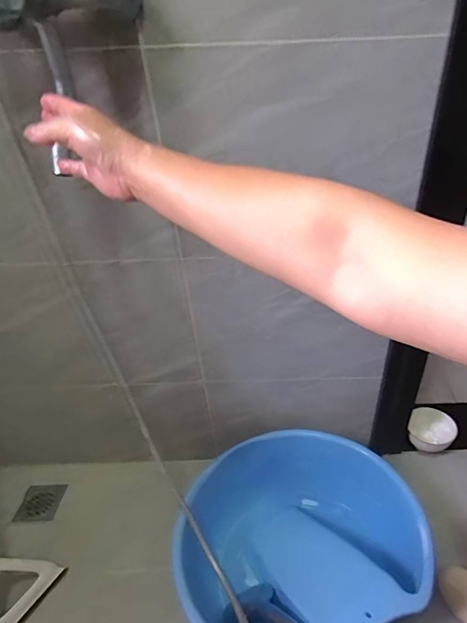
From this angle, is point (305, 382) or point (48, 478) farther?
point (48, 478)

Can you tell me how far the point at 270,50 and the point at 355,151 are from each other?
0.603 feet

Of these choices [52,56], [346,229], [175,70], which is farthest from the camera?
[175,70]

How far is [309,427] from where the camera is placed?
976 mm

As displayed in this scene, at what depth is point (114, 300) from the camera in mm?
793

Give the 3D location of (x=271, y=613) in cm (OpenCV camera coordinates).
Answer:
(6.7, 53.3, 64.7)

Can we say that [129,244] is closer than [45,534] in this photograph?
Yes

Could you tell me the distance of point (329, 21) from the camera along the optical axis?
1.816 ft

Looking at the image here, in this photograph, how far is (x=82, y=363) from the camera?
903mm

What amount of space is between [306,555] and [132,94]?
2.600 feet

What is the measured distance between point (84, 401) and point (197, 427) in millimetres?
274

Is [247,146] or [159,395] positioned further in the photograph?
[159,395]

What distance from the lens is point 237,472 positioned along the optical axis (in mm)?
953

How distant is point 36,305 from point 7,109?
374mm

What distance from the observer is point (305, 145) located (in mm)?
651

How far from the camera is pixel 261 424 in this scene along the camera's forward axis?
1.000 metres

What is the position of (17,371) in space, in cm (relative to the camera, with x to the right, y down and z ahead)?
(-46.0, 14.0, 90.6)

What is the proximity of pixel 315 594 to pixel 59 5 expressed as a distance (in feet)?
2.898

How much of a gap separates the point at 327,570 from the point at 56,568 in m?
0.590

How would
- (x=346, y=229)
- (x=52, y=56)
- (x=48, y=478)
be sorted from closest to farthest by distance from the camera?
1. (x=346, y=229)
2. (x=52, y=56)
3. (x=48, y=478)

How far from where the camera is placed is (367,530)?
845 mm

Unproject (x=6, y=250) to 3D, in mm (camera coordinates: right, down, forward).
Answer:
(-402, -100, 784)

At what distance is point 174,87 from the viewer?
2.020ft
